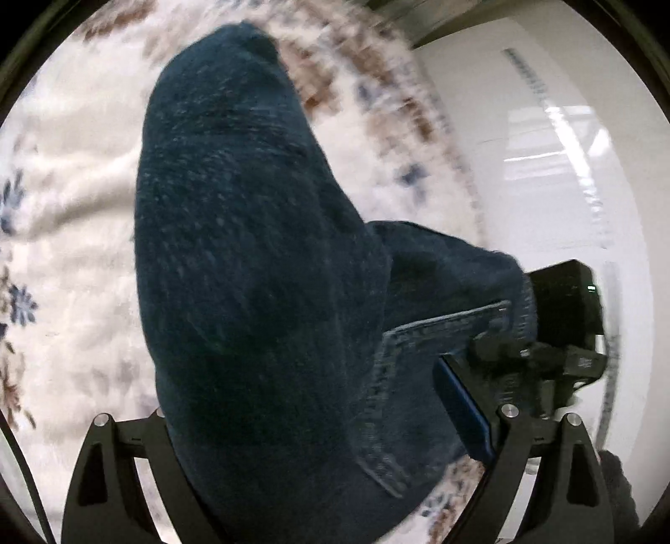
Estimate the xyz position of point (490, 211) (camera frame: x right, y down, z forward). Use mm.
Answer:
(399, -184, 550)

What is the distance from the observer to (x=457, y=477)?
1.037 feet

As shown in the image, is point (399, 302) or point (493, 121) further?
point (493, 121)

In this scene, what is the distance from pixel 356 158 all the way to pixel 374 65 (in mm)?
320

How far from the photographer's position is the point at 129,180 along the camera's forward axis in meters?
0.135

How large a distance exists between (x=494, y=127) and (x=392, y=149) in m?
0.468

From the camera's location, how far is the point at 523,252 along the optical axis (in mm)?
491

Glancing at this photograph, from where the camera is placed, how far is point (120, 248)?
0.429 ft

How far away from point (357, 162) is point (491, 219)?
0.458 metres

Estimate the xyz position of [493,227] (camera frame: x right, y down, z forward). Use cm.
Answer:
(40.0, -13.9, 54.6)

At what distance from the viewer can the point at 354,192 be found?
0.267 metres

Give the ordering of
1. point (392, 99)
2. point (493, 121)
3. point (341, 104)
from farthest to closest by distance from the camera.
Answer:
point (493, 121)
point (392, 99)
point (341, 104)

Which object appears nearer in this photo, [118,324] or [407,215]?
[118,324]

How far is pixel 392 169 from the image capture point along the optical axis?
0.325m

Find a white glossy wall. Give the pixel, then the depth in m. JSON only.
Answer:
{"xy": [544, 188], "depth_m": 0.441}

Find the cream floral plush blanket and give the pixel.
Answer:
(75, 218)

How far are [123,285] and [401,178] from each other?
349 millimetres

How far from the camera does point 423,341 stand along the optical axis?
132 mm

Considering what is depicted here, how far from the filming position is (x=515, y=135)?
0.477 meters

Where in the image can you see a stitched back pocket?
(418, 376)

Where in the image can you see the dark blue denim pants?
[260,293]
